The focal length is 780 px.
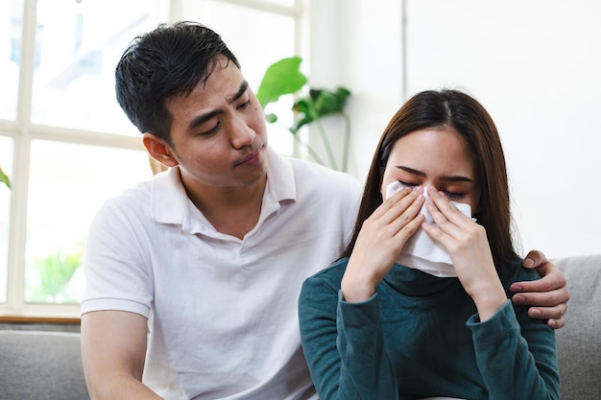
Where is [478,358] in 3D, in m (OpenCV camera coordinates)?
(0.28, 0.25, 1.22)

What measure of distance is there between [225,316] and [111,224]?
32 centimetres

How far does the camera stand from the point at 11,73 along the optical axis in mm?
3430

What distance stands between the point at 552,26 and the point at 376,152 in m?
1.62

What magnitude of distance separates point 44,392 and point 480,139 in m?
1.33

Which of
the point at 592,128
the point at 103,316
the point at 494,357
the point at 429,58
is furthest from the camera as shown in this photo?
the point at 429,58

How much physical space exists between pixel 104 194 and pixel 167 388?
2.04 m

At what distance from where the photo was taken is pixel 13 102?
11.2 feet

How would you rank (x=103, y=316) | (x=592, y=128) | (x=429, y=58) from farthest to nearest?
(x=429, y=58) > (x=592, y=128) > (x=103, y=316)

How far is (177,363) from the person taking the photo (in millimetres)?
1664

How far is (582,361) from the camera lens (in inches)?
74.4

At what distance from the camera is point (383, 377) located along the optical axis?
1.27 metres

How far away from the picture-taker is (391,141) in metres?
1.46

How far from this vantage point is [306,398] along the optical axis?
163cm

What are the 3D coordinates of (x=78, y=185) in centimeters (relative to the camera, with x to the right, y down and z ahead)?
(-101, -7, 355)

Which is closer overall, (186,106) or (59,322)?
(186,106)

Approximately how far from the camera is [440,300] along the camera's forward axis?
4.63ft

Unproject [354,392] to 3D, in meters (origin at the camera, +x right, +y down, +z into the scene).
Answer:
(0.09, 0.32, 1.28)

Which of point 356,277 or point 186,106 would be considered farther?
point 186,106

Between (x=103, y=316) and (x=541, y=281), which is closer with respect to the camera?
(x=541, y=281)

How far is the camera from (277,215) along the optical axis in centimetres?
174

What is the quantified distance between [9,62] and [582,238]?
2.49m

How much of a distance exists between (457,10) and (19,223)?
6.76 feet
